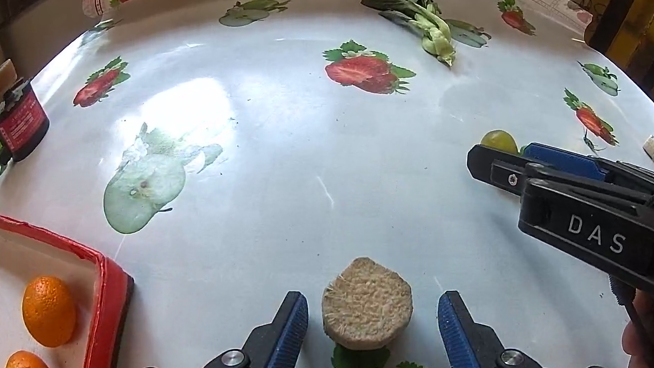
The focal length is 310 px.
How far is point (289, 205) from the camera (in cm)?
15.4
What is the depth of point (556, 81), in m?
0.309
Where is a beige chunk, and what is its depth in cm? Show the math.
Pixel: (366, 306)
Edge pixels: (336, 278), (396, 336)
Apparent size = √((396 − 336)² + (336 − 278)²) = 83 px
Actual size ≈ 3.0 cm
Depth = focal length × actual size / apparent size = 310 × 3.0 / 83 = 11.2 cm
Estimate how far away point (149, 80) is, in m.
0.199
